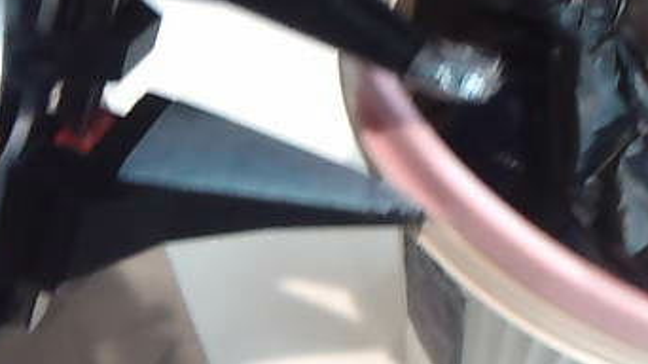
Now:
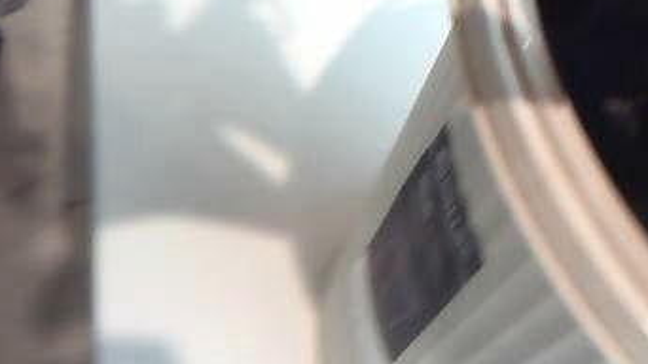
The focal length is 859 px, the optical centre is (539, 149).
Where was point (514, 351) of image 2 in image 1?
[516, 358]
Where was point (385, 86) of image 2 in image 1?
hidden
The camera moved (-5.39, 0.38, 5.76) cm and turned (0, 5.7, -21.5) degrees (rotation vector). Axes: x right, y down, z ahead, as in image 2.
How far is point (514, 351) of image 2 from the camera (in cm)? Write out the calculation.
Same point in image 1: (516, 358)
Lens distortion: small
With the camera's turn undone = (516, 358) rotated by (0, -5.7, 21.5) degrees = (356, 321)
Shift in x = 356 - 514 = -158 px
Pixels from centre = 356 - 539 = -183 px
Depth = (focal length * move right - pixels from centre * move ahead) / shift = (859 * (-5.39) - (-183) * 5.76) / (-158) = (-4630.01 - (-1054.08)) / (-158) = -3575.93 / (-158) = 22.6 cm
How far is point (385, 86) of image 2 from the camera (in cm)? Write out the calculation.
Same point in image 1: hidden, so can't triangulate
Depth ≈ 47.8 cm
